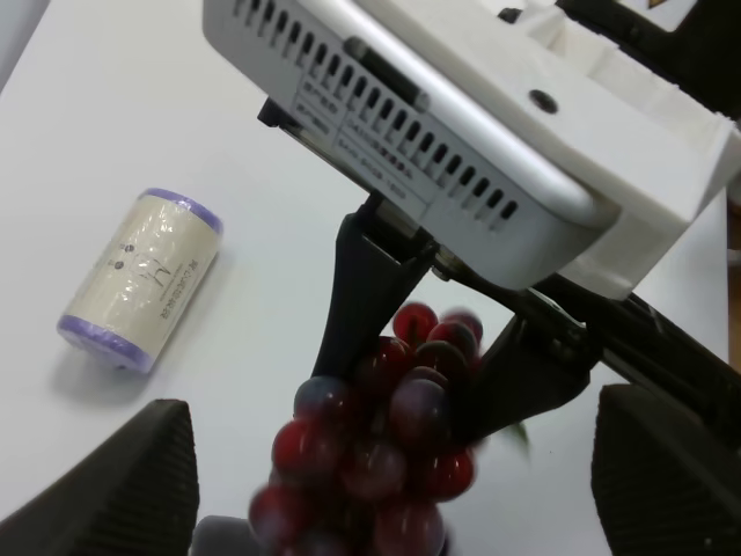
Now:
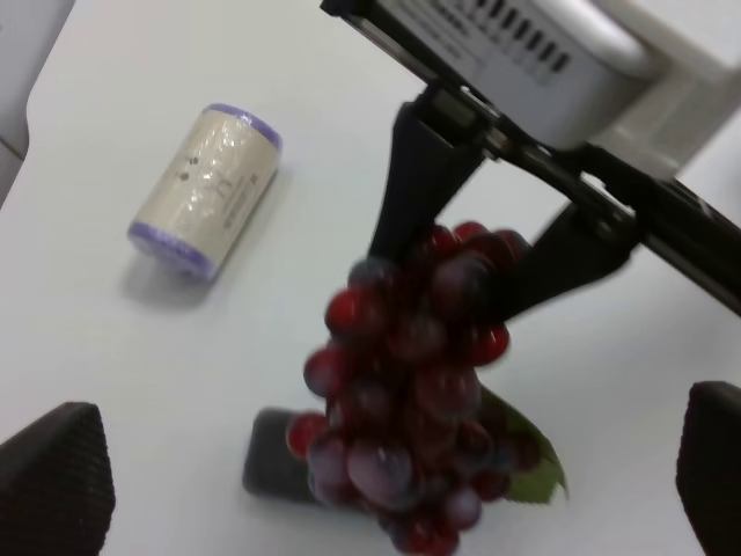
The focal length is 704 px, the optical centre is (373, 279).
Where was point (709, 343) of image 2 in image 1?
hidden
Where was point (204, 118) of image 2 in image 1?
[140, 204]
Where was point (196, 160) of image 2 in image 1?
[131, 247]
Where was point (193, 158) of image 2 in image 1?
[129, 245]
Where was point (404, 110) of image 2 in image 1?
[347, 223]
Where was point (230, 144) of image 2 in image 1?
[168, 230]
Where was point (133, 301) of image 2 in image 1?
[64, 398]
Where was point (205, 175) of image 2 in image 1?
[141, 263]
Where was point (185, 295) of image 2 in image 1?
[120, 390]
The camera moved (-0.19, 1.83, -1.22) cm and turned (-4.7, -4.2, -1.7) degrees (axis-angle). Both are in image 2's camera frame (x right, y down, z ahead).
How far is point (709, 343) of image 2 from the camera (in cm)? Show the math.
Match in image 1: hidden, so can't triangulate
Depth by eye ~ 45.4 cm
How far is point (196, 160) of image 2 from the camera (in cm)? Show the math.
Match in image 1: (131, 247)
Lens distortion: small
Corrected for the turn = (131, 247) rotated by (4.7, 4.2, 1.7) degrees = (188, 184)
Disparity in y = 184 - 160 = 24 px
Pixels from centre = 184 - 279 = -95 px
Depth = (focal length * move down - pixels from centre * move ahead) / disparity = (704 * 1.83 - (-95) * (-1.22)) / 24 = (1288.32 - 115.9) / 24 = 1172.42 / 24 = 48.9 cm
